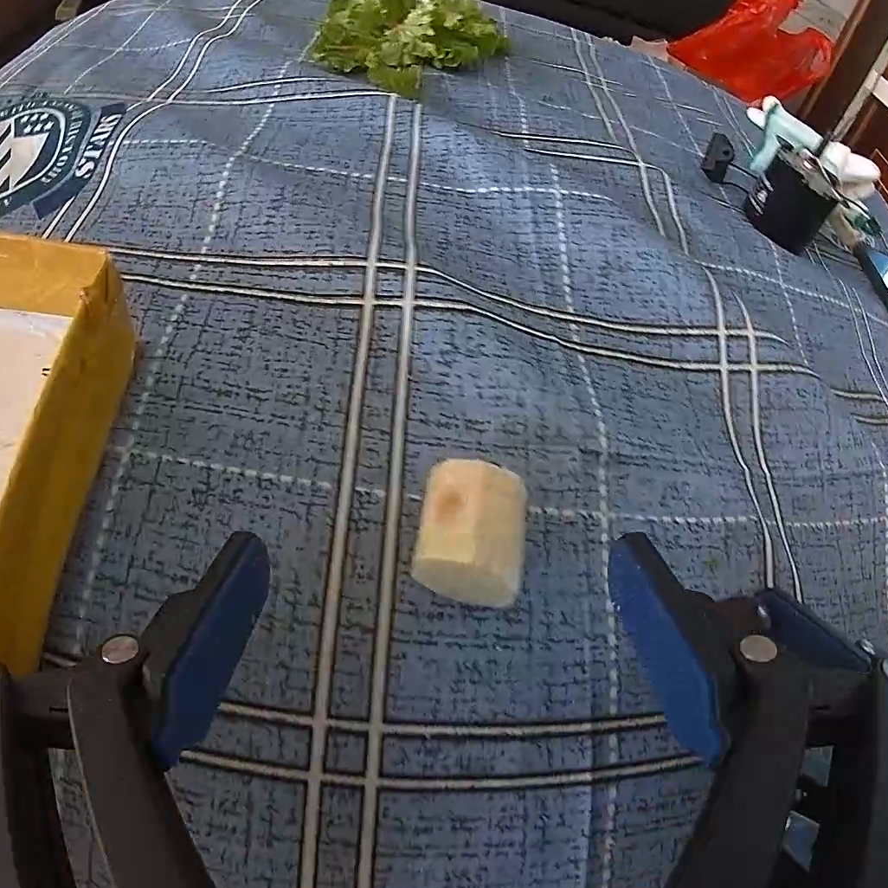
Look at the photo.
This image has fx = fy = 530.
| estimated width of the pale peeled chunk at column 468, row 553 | 27 millimetres. |
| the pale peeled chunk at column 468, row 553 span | 38 millimetres. |
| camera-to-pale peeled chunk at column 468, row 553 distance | 123 millimetres. |
